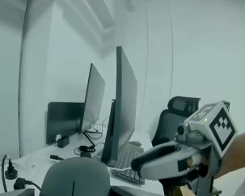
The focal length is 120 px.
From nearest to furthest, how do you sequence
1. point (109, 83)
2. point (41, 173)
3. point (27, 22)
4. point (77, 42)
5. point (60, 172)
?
point (60, 172) < point (41, 173) < point (27, 22) < point (77, 42) < point (109, 83)

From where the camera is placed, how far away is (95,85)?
769 millimetres

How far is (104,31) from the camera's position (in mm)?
1570

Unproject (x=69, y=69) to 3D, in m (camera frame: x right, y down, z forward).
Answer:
(-0.362, -0.214, 0.831)

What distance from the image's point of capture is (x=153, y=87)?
5.194 ft

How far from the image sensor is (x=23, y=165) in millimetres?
265

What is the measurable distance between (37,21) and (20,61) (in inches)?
10.43

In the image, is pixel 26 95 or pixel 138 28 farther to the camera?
pixel 138 28

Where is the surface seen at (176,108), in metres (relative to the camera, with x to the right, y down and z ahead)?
(0.536, 0.090, 1.273)

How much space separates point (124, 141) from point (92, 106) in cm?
40.5

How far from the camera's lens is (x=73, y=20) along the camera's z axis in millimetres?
866

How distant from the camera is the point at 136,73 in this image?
1610 mm

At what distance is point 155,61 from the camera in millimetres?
1598

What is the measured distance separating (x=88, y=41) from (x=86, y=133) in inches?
33.73

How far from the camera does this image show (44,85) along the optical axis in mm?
561

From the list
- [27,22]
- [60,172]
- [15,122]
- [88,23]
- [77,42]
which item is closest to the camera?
[60,172]

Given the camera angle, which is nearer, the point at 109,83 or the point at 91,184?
the point at 91,184

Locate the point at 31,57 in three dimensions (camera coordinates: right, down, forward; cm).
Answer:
(-48.5, -26.9, 57.9)

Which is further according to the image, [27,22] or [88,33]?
[88,33]

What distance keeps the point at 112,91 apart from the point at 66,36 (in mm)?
895

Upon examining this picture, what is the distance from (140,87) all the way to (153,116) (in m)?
0.383

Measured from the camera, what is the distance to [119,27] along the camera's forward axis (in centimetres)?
164.5

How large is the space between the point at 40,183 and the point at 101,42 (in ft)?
5.121
